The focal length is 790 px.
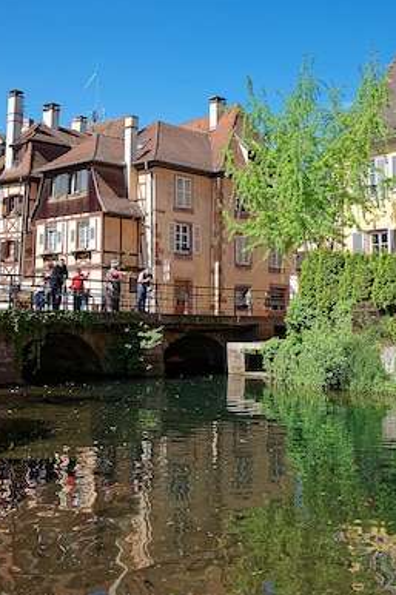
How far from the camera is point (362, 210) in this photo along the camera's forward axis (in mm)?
30987

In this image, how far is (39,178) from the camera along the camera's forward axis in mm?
45388

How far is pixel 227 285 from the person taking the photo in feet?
143

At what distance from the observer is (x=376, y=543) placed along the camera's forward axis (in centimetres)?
825

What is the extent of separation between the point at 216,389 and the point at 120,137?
22.5 metres

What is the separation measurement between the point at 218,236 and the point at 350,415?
25.1 metres

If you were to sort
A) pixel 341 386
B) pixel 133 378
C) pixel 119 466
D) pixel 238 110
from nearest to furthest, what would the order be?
1. pixel 119 466
2. pixel 341 386
3. pixel 133 378
4. pixel 238 110

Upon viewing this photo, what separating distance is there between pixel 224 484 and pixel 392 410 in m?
10.0

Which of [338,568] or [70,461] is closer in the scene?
[338,568]

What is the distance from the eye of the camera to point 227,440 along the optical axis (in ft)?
50.3

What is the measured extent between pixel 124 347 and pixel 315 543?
23636mm

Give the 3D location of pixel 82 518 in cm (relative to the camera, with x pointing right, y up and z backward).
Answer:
(-128, -245, -913)

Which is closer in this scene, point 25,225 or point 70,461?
point 70,461

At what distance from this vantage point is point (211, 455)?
535 inches

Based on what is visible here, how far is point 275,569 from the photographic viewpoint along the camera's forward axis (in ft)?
24.3

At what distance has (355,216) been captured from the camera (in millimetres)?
31516

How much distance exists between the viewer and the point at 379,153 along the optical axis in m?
31.2

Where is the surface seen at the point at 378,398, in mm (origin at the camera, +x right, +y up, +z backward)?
(5280, -2937, -23258)

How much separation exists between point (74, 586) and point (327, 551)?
98.7 inches

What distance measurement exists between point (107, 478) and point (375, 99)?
23726 millimetres

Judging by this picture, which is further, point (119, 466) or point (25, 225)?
point (25, 225)

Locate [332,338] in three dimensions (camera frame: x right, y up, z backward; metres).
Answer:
(4.51, -1.36, -26.60)

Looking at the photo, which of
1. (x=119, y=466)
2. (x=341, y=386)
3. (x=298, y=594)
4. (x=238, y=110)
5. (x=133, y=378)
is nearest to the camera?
(x=298, y=594)
